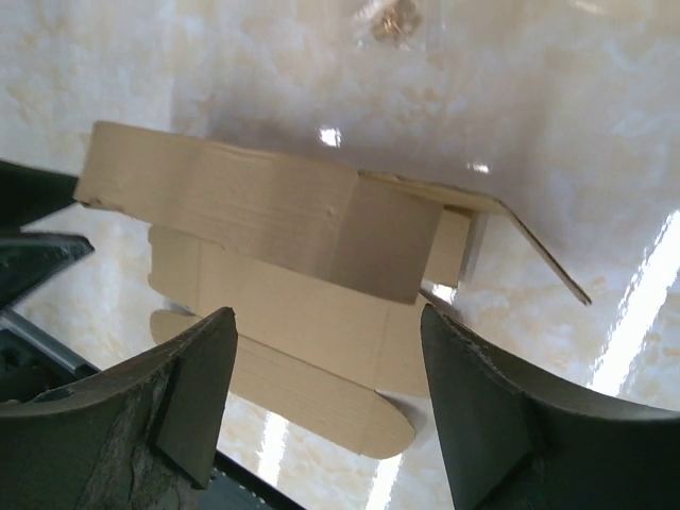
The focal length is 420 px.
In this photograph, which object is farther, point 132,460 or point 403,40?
point 403,40

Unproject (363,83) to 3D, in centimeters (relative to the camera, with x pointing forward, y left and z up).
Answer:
(25.7, -1.5, 10.9)

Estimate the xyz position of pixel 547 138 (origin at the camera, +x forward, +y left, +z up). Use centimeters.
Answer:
(21.8, -11.0, 6.3)

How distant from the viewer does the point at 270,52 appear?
0.927 feet

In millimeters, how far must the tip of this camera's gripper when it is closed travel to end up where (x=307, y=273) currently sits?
38

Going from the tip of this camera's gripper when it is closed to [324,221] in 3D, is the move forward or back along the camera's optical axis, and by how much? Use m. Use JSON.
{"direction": "forward", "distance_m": 0.032}

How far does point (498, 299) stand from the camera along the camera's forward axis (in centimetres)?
24.7

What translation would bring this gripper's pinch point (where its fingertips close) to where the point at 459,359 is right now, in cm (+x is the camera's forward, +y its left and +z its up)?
(-4.5, -3.4, -0.5)

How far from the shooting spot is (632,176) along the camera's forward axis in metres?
0.204

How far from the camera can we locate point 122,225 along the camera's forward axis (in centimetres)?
39.2

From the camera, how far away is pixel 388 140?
258 mm

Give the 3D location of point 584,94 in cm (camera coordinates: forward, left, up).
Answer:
(20.7, -12.3, 8.2)

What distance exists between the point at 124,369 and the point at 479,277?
0.206 metres

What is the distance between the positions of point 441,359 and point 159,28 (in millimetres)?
337

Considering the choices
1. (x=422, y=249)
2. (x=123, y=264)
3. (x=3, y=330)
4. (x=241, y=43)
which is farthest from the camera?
(x=3, y=330)

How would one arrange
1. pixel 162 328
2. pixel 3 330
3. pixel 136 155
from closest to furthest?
pixel 136 155
pixel 162 328
pixel 3 330

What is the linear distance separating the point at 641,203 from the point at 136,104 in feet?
1.212

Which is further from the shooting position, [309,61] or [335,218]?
[309,61]

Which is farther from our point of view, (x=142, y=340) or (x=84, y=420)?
(x=142, y=340)

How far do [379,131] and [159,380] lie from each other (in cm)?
21.3

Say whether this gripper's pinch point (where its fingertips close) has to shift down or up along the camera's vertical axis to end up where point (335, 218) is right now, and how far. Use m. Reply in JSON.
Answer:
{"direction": "up", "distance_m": 0.037}

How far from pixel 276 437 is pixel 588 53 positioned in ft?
1.129

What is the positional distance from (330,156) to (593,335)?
18.9 centimetres

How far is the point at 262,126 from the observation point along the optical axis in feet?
0.976

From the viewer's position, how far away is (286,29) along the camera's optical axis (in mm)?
273

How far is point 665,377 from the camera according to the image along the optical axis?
0.706 ft

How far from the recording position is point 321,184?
183 millimetres
